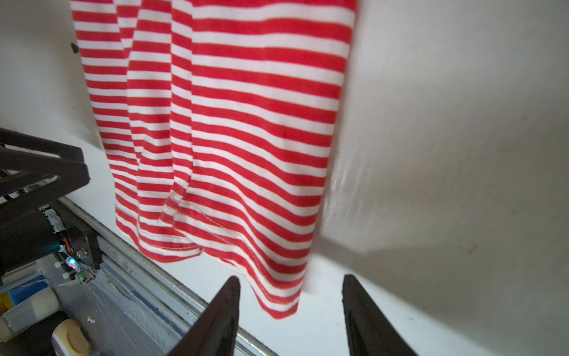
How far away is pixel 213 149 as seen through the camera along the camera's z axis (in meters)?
0.107

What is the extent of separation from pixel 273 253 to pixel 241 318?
0.332 feet

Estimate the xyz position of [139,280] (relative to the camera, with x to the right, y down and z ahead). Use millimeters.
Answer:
(-183, 121, 239)

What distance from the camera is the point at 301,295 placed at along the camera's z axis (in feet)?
0.415

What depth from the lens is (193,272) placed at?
0.182 metres

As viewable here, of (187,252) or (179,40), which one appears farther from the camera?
(187,252)

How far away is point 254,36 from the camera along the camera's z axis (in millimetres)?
80

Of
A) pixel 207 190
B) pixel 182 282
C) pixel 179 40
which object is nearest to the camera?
pixel 179 40

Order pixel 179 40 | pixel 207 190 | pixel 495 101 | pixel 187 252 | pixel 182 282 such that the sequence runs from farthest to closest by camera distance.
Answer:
pixel 182 282
pixel 187 252
pixel 207 190
pixel 179 40
pixel 495 101

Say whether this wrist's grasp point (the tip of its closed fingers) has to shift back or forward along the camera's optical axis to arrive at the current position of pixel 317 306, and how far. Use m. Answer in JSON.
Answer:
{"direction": "forward", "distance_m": 0.029}

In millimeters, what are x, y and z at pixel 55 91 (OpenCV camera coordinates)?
(-249, -81, 210)

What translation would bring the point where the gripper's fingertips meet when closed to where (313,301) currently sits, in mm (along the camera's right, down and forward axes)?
(15, 24, 29)

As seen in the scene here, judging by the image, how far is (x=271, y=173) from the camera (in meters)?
0.092

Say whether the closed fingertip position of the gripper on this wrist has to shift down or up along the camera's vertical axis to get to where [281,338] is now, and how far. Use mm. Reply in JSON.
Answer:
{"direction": "down", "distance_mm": 64}

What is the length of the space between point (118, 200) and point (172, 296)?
109 millimetres

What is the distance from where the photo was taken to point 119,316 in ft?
1.017

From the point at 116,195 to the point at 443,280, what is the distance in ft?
0.797

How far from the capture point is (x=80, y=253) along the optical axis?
0.881 feet

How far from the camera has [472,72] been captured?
0.065 m

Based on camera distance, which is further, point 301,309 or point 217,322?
point 301,309

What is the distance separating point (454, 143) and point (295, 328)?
14.0 centimetres

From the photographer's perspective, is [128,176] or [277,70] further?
[128,176]

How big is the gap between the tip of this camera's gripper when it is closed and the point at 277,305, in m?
0.021

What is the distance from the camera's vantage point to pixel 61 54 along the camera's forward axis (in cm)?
18.1

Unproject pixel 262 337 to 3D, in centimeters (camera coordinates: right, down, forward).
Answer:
(-2.3, 12.1, 15.6)

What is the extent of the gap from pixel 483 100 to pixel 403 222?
50mm

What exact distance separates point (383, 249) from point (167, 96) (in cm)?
13.8
